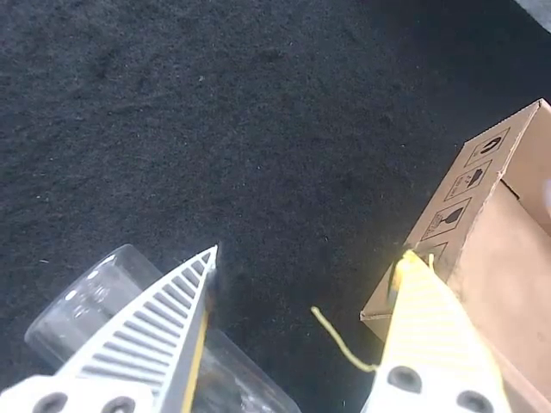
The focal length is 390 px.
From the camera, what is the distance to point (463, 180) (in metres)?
0.212

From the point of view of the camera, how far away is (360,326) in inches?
7.14

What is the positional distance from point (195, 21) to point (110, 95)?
68mm

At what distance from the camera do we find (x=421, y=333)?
0.090 m

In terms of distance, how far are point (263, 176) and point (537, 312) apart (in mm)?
180

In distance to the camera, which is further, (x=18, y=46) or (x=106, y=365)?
(x=18, y=46)

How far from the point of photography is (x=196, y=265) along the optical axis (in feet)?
0.400

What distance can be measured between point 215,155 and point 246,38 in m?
0.079

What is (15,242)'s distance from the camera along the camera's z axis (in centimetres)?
14.6

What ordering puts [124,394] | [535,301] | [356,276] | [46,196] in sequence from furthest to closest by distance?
[535,301] → [356,276] → [46,196] → [124,394]

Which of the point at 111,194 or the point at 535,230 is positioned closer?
the point at 111,194

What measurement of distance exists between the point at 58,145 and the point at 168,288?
0.310ft

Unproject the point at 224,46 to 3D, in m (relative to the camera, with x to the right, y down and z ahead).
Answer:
(-0.023, -0.085, 0.214)

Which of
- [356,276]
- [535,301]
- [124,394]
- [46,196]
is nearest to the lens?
[124,394]

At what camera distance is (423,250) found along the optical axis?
185 mm

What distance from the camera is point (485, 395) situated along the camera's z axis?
7.0 centimetres

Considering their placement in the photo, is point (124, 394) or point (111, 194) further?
point (111, 194)

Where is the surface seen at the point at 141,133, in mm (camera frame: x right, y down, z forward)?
(-57, -31, 179)

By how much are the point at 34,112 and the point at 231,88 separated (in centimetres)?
9.2

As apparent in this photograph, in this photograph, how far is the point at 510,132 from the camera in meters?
0.212

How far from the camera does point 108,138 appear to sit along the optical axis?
173 mm

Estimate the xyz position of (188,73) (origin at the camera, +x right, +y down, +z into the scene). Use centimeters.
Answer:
(-3.9, -6.5, 20.0)

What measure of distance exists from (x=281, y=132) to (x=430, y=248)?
93 mm
